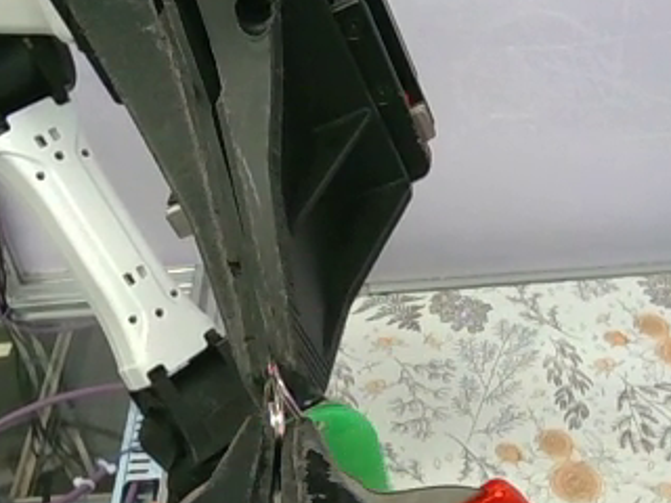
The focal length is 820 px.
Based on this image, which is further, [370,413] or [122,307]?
[370,413]

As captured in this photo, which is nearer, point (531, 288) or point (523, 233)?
point (531, 288)

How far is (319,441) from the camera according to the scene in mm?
125

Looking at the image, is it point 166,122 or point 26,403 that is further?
point 26,403

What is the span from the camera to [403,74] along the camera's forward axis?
0.217 metres

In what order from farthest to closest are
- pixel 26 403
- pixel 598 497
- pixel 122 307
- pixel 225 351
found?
pixel 26 403
pixel 598 497
pixel 225 351
pixel 122 307

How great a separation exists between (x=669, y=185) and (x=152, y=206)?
20.54 inches

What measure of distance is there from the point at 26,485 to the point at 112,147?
1.087 feet

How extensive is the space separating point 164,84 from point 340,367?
0.585 m

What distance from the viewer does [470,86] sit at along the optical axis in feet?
2.555

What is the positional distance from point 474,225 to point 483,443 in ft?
0.901

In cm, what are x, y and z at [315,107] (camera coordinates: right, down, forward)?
(-0.5, -3.5, 20.6)

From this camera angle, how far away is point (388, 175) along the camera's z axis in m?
0.214

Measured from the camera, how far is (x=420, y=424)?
0.685m

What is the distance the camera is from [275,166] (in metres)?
0.171

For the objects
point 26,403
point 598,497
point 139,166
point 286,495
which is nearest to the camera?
point 286,495

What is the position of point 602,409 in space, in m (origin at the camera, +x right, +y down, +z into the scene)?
(0.222, 0.133, 0.687)

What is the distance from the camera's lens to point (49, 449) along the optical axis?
27.19 inches

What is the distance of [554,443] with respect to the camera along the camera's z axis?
2.166 feet

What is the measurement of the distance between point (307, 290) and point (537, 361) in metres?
0.601

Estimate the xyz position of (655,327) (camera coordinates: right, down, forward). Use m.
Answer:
(0.291, 0.071, 0.762)

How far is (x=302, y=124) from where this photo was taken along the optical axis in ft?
0.668

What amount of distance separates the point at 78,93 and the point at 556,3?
17.12 inches
